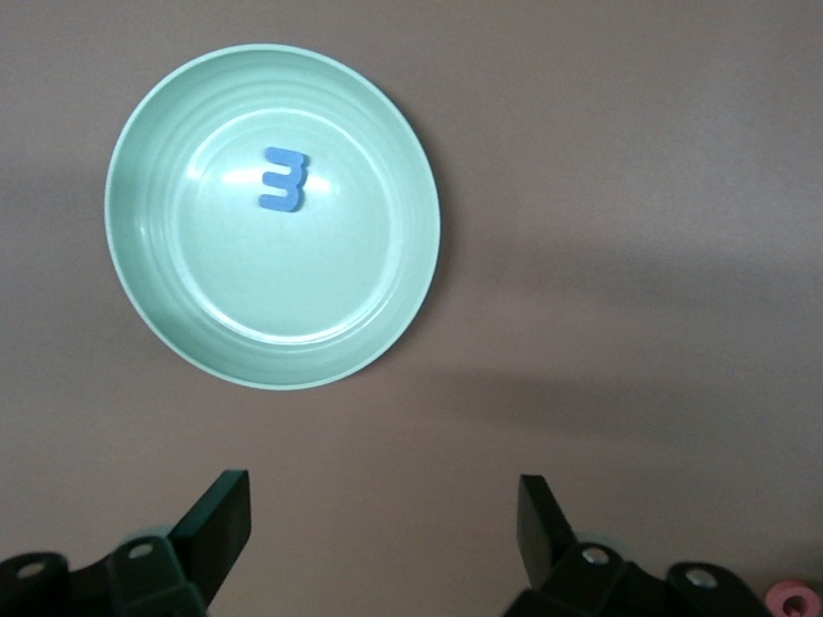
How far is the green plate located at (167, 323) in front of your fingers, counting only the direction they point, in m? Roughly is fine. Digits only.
0.15
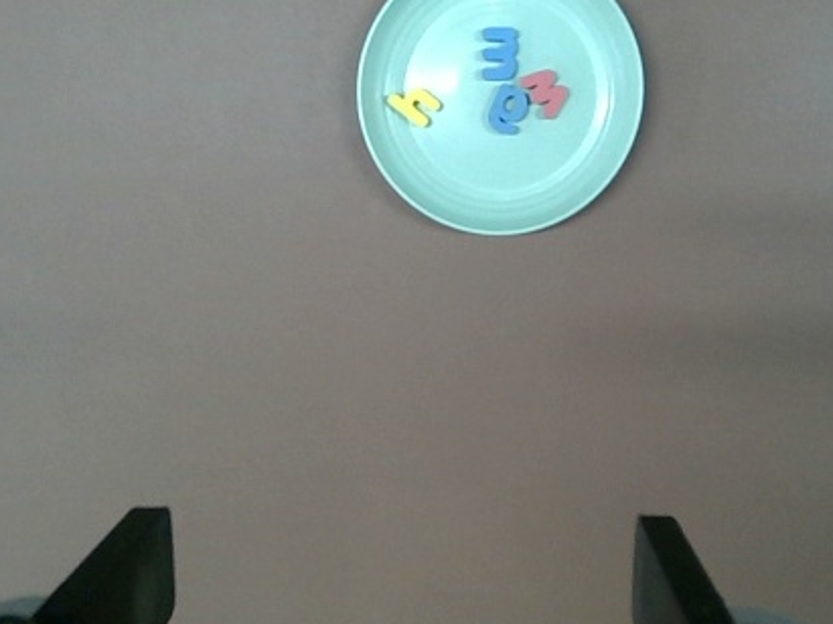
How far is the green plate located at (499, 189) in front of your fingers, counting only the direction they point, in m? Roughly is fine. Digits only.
0.42
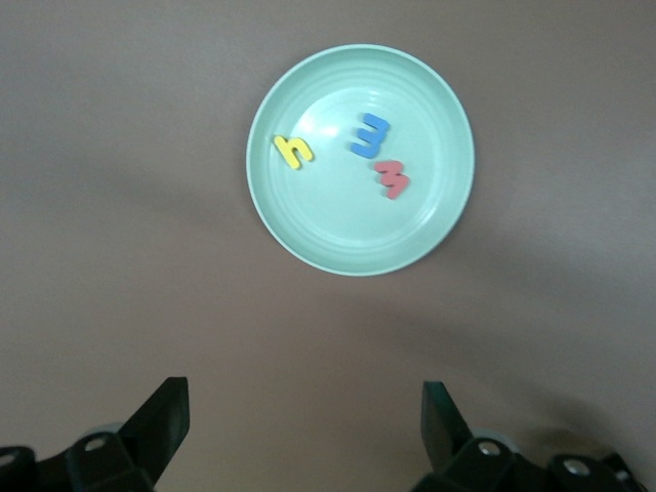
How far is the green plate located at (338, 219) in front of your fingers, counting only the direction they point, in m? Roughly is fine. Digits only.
0.22
